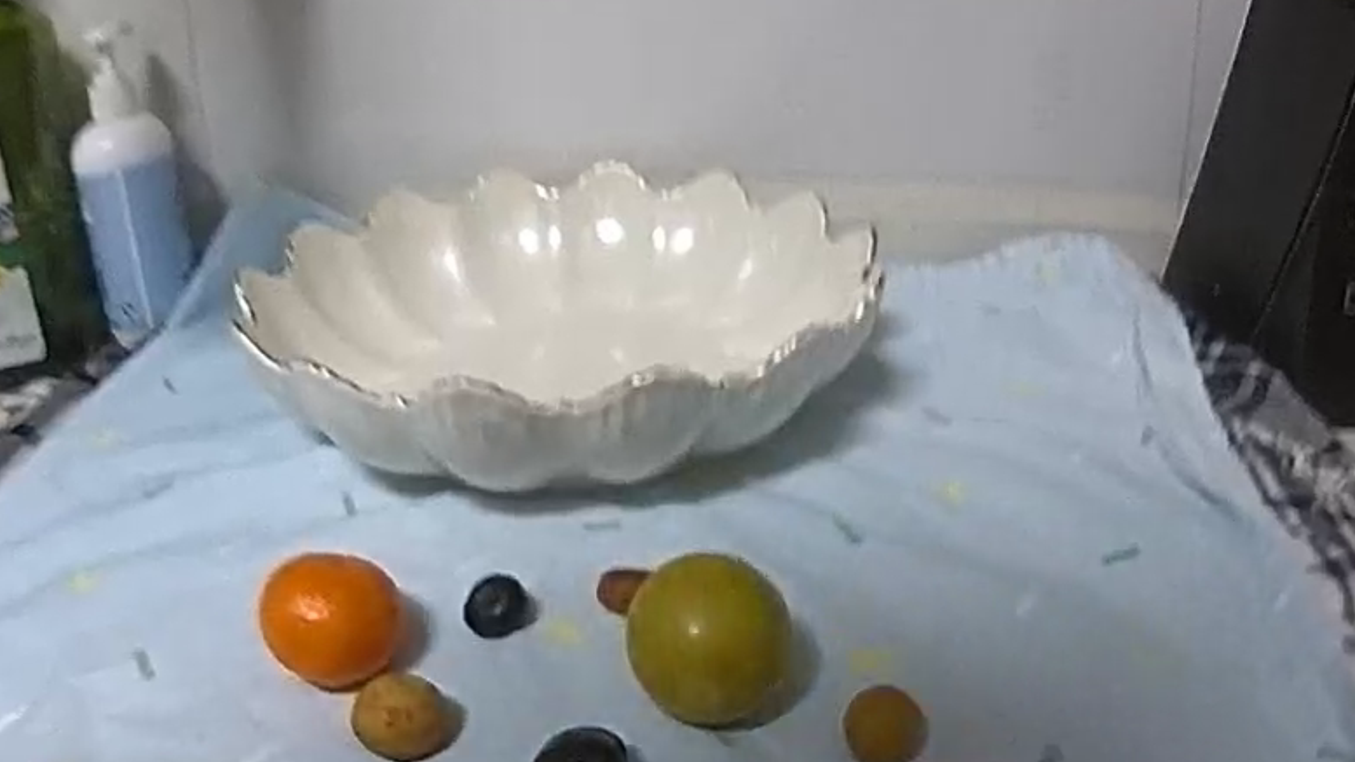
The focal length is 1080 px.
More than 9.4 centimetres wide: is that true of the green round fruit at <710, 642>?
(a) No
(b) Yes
a
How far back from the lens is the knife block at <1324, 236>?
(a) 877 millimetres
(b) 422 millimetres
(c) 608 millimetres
b
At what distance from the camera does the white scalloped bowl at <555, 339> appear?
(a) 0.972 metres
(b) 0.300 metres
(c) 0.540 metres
c
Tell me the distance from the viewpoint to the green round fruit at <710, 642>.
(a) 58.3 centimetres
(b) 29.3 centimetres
b
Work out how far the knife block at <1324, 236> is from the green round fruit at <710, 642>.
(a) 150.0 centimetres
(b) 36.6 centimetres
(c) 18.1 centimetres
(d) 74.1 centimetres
b
